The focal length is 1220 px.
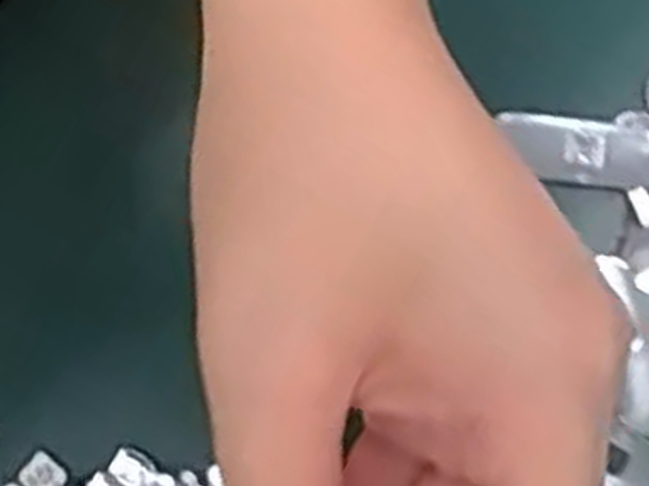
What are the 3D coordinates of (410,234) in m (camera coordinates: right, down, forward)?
(0.013, -0.001, 0.183)

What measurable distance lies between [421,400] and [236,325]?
30mm

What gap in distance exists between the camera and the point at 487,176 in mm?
190

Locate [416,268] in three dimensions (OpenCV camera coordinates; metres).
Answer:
(0.014, 0.004, 0.180)

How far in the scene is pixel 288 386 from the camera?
0.613 feet

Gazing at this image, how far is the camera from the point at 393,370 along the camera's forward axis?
0.186 metres

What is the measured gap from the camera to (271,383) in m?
0.188

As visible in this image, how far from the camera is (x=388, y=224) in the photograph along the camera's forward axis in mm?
183

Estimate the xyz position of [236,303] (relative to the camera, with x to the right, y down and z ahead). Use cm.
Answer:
(-1.3, 0.9, 19.0)

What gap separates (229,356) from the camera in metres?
0.190

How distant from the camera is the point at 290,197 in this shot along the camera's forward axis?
0.613ft

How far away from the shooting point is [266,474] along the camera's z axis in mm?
192

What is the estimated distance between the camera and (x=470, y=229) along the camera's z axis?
7.23 inches
